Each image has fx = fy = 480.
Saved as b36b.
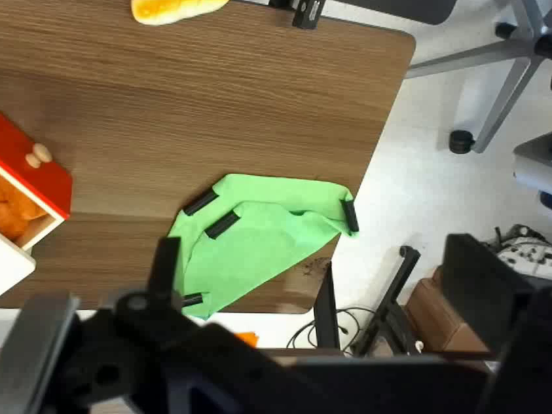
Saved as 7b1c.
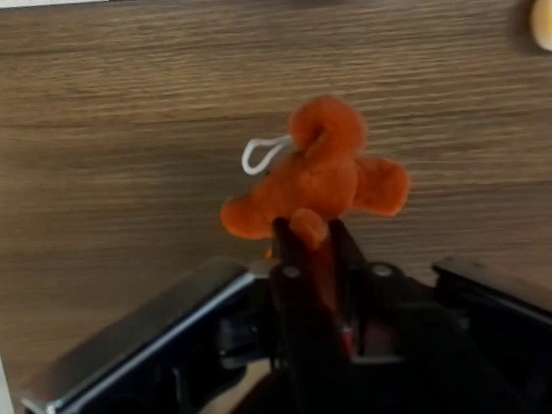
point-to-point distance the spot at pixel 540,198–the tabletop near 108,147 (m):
0.233
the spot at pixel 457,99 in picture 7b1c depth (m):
0.250
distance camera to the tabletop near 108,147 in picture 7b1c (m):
0.240
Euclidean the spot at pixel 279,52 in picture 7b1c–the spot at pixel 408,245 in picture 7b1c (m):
0.129
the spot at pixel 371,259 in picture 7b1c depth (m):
0.279
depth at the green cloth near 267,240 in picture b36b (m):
0.662
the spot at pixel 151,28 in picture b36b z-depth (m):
0.480
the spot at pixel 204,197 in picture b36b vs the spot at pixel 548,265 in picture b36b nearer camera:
spot at pixel 204,197 in picture b36b
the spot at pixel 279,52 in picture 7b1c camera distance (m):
0.232
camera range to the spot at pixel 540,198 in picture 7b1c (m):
0.276
